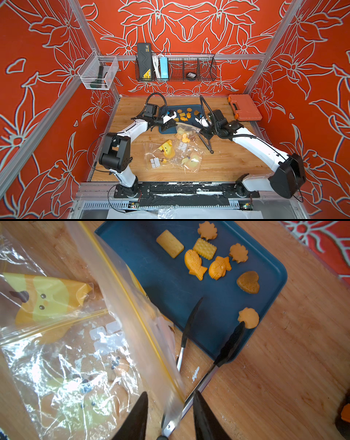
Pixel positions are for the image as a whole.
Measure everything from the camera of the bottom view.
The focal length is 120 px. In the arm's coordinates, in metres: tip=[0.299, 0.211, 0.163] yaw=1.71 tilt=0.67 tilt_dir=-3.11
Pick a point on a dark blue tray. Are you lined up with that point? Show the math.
Dark blue tray: pixel (170, 283)
Going straight down, the gripper lands at: (165, 371)
Gap right in the picture ≈ 0.008 m
Gap up in the picture ≈ 0.171 m
Picture right, in the arm's axes = (cos(yaw), sin(yaw)) = (cos(1.71), sin(1.71)) = (-0.139, 0.990)
Picture up, in the arm's axes = (-sin(yaw), cos(yaw)) = (-0.990, -0.139)
Move = gap right × picture right + gap up × picture up = 0.008 × (-0.139, 0.990) + 0.171 × (-0.990, -0.139) = (-0.170, -0.016) m
Target = tip + move = (0.299, 0.211) + (-0.170, -0.016) = (0.129, 0.195) m
Length of the move = √((-0.170)² + (-0.016)²) = 0.171 m
Lined up (within 0.02 m)? 0.171 ≥ 0.02, so no
